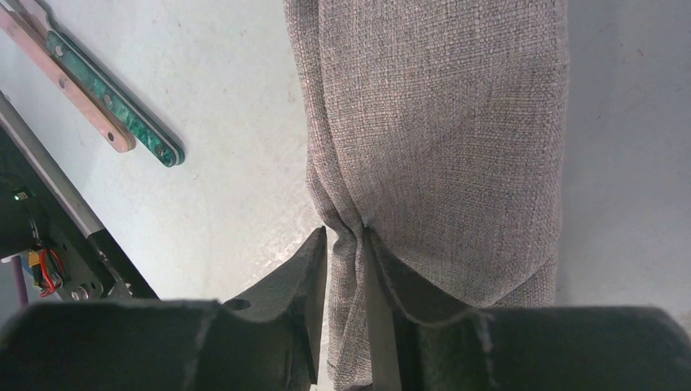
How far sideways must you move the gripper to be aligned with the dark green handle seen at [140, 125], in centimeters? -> left 11.6 cm
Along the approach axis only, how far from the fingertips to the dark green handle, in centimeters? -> 7.4 cm
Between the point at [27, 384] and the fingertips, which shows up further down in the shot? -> the point at [27, 384]
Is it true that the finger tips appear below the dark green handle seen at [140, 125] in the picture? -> yes
